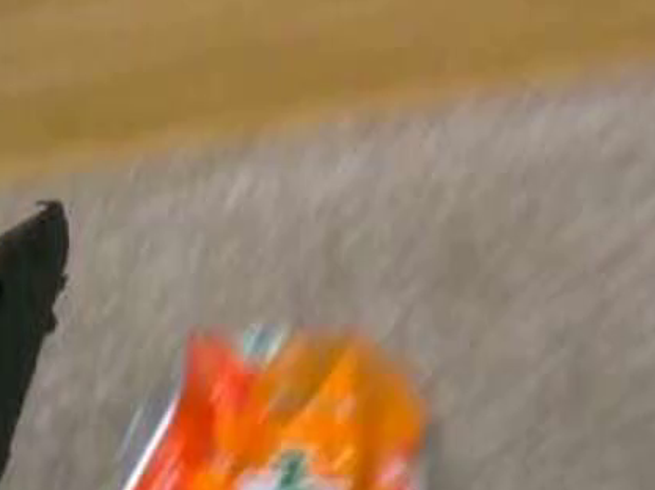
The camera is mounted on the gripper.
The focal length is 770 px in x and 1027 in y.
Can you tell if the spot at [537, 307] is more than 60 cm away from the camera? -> no
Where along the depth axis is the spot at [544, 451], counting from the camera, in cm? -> 31.7
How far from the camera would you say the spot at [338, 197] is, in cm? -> 39.0
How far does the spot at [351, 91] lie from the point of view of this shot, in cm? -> 41.4
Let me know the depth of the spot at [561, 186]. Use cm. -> 39.1
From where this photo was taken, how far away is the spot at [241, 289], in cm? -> 36.2
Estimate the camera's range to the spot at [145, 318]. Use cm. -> 35.5
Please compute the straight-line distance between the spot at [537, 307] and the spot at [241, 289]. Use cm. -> 13.9
